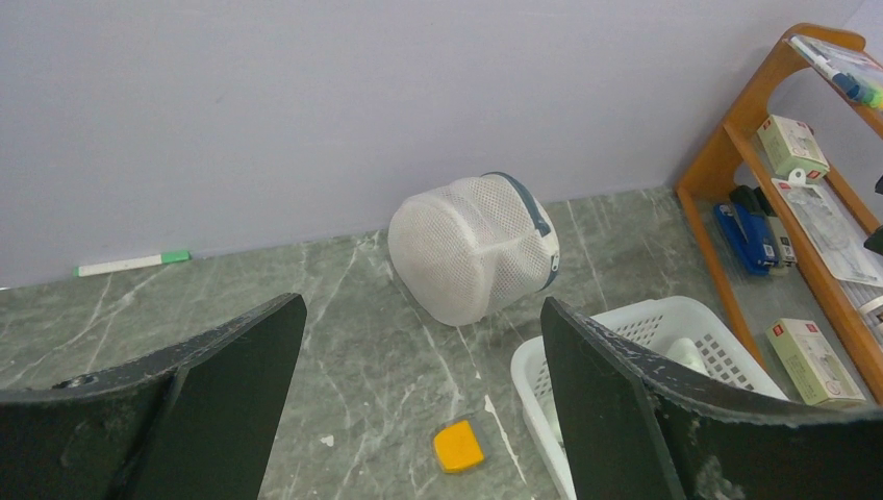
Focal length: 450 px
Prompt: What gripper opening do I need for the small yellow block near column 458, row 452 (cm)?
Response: 4.2 cm

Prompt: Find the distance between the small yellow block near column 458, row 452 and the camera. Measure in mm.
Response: 449 mm

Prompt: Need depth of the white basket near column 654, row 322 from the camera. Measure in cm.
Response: 51.1 cm

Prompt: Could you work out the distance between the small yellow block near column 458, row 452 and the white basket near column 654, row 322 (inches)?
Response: 10.4 in

